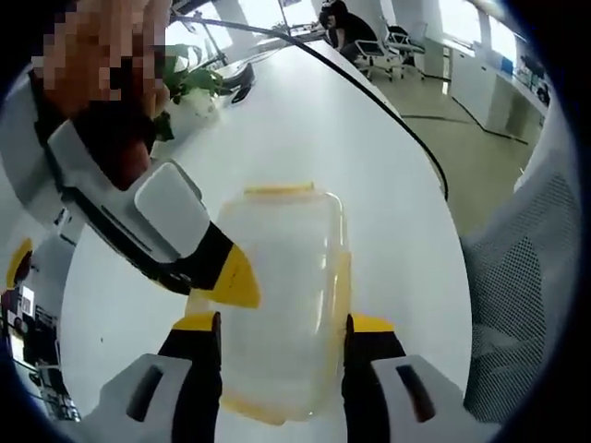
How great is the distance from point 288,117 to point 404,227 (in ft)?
1.037

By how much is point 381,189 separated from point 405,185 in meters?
0.035

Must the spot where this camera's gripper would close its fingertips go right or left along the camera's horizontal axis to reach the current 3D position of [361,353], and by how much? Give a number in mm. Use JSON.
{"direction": "right", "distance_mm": 33}

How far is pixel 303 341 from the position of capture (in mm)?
157

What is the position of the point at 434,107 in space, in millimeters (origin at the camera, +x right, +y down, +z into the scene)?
(1516, -1233, 1360)

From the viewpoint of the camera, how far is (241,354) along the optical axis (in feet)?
0.528

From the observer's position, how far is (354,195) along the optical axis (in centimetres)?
23.4

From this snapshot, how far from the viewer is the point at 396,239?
7.53 inches

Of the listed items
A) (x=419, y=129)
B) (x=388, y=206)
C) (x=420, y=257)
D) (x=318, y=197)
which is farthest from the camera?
(x=419, y=129)

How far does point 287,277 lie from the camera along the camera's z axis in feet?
0.630

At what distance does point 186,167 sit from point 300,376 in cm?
45.0

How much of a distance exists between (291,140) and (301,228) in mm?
183

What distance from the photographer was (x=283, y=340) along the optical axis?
16.1 centimetres

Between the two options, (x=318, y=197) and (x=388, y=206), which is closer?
(x=388, y=206)

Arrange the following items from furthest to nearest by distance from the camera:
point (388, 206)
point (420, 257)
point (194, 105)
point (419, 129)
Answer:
point (419, 129)
point (194, 105)
point (388, 206)
point (420, 257)

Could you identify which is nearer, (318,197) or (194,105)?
(318,197)

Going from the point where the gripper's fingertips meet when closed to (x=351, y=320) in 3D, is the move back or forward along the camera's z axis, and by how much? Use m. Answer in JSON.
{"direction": "back", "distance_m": 0.032}

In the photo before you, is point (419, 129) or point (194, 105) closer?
point (194, 105)

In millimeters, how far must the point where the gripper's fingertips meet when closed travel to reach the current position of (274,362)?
87

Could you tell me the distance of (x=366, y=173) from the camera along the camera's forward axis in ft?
0.803

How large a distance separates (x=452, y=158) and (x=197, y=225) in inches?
66.50

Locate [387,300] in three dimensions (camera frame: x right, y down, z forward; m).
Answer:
(0.094, 0.075, 0.165)

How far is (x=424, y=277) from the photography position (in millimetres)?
162

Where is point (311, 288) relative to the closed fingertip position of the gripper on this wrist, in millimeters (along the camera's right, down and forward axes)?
(22, 12, 58)

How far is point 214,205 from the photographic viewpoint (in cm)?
29.6

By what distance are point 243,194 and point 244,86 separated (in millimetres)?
512

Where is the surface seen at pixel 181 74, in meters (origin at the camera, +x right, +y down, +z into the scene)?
(-0.292, -0.399, 0.341)
